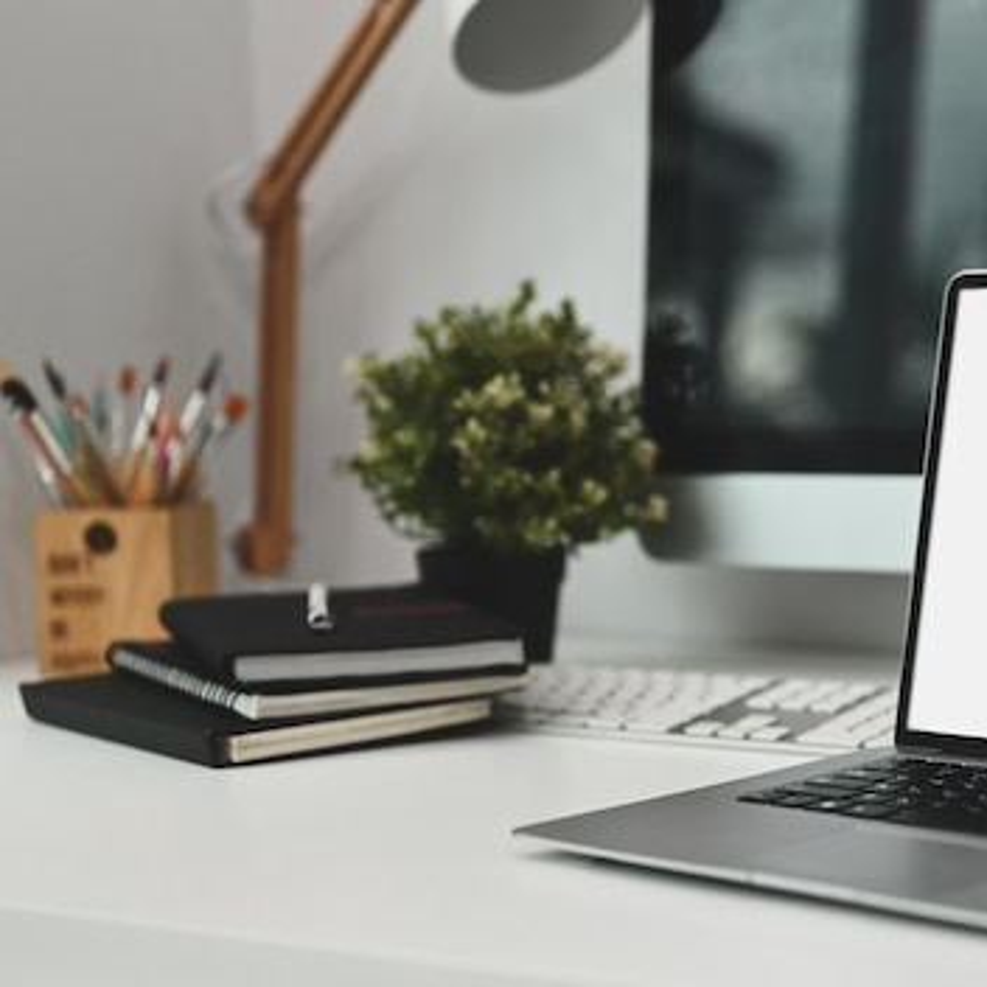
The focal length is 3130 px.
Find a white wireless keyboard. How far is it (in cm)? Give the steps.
Pixel: (705, 708)
Endpoints: (500, 699), (893, 719)
Size in the image = sqrt((893 - 500)**2 + (719 - 699)**2) = 394 px
True size ~ 16.4 cm
Distance = focal length * true size / size in the image = 3130 * 16.4 / 394 = 130.3 cm
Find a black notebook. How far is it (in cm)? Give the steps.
Pixel: (222, 727)
Endpoints: (26, 710), (486, 716)
Size in the image = sqrt((486 - 26)**2 + (716 - 710)**2) = 460 px
True size ~ 18.5 cm
Distance = focal length * true size / size in the image = 3130 * 18.5 / 460 = 125.9 cm
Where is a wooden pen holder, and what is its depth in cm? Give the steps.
Pixel: (116, 579)
Endpoints: (37, 632), (211, 508)
Size in the image = sqrt((211 - 37)**2 + (632 - 508)**2) = 214 px
True size ~ 10.4 cm
Distance = focal length * true size / size in the image = 3130 * 10.4 / 214 = 152.1 cm
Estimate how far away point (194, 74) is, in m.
1.77
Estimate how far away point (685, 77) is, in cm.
151.2
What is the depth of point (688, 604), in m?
1.66
